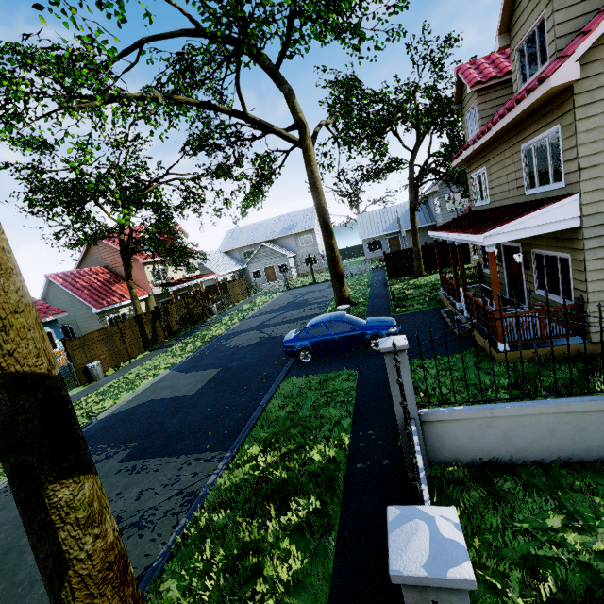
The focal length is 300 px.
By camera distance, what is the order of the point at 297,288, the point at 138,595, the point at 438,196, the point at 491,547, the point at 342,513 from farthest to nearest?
the point at 297,288 > the point at 438,196 > the point at 342,513 > the point at 491,547 > the point at 138,595

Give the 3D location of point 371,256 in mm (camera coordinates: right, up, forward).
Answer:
(9489, 6261, 41312)

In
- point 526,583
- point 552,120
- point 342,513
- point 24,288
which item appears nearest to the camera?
point 24,288

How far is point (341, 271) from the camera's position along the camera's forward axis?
18141mm

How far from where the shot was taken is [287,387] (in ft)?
32.6

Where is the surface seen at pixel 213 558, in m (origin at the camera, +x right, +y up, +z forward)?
(-1.37, -3.98, 4.70)

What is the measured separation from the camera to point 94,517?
2.47 m

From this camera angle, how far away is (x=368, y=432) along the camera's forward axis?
6695 millimetres

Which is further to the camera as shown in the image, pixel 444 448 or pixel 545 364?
pixel 545 364

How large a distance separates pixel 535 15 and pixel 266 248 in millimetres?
35729

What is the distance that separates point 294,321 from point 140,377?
8.98 metres

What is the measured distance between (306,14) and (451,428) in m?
13.6

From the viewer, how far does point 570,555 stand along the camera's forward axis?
3.50 m

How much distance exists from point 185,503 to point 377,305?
45.3 feet

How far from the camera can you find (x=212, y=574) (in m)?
4.35

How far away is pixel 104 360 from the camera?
17.2m

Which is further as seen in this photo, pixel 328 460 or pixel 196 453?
pixel 196 453

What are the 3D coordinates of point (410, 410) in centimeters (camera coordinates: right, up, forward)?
(178, -178, 498)

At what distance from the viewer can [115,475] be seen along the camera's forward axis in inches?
300

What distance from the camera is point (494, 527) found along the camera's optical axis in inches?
161

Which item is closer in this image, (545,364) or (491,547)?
(491,547)

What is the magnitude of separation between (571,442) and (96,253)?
32.8 metres

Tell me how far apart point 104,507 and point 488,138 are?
12518 millimetres
